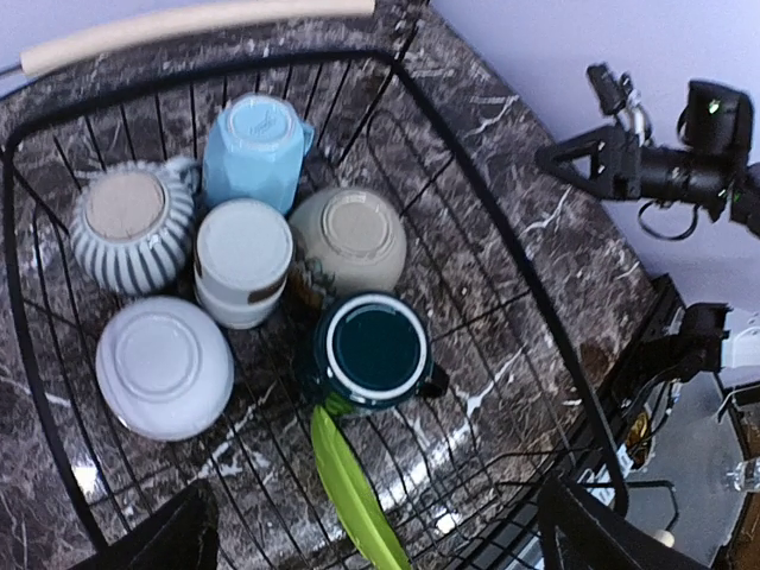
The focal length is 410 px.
If the light-blue mug at pixel (255, 150) started tipping sideways toward the grey-striped mug at pixel (130, 228), which side of the light-blue mug at pixel (255, 150), right or left as the camera sees it, would need a brace? -> Left.
Want the white bowl at pixel (163, 366) farther from the image centre? Push it from which side, right or left? -> Right.
After giving the photo a quarter turn to the right, is the gripper above or below the light-blue mug at pixel (255, 150)? -> Below.
If the image were mirrored left to right before planning, on which side, left or right, would the white bowl at pixel (163, 366) appear? -> Right.
